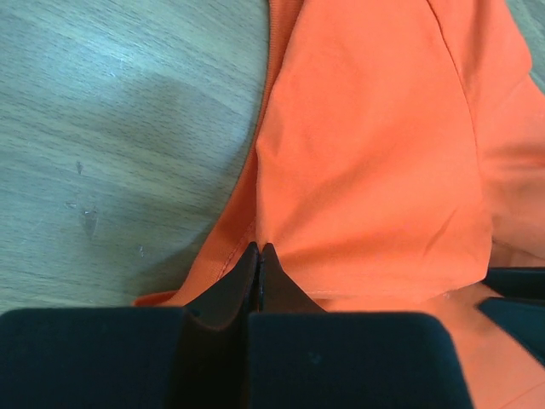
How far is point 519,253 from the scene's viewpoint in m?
0.264

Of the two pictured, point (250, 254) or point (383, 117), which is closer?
point (250, 254)

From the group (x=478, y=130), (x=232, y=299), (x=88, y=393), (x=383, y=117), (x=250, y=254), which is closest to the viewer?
(x=88, y=393)

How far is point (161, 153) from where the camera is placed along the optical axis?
15.4cm

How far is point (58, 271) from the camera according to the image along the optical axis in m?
0.151

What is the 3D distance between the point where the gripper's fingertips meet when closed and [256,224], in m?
0.017

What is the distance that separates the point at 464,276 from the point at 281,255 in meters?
0.124

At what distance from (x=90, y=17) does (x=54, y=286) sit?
11.7cm

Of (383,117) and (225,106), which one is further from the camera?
(383,117)

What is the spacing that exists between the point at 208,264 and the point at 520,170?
0.725ft

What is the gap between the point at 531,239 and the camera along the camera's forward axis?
0.258 meters

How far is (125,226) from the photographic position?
15.7cm

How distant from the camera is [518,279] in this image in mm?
226

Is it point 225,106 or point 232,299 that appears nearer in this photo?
point 232,299

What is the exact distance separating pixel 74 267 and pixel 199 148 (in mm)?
80

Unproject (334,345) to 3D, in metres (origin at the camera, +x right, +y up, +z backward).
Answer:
(0.006, -0.013, -0.031)

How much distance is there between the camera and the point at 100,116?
0.141 m

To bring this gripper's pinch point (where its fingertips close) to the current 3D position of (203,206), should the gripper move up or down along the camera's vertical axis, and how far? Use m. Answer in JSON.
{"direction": "up", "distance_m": 0.020}

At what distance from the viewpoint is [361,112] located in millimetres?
177

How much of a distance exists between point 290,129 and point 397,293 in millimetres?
115

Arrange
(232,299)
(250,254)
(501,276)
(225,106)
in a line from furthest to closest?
(501,276) > (225,106) > (250,254) > (232,299)

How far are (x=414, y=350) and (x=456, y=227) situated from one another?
21.3 centimetres

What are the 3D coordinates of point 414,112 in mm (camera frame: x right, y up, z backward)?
(80, 55, -190)

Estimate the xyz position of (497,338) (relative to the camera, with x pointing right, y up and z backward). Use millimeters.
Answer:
(195, -114, -288)

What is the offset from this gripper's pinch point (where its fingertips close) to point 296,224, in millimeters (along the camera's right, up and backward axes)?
(18, 11, -22)

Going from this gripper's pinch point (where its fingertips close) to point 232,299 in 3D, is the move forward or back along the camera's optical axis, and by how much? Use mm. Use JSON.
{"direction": "back", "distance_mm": 65}

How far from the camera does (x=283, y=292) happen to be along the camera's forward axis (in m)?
0.089
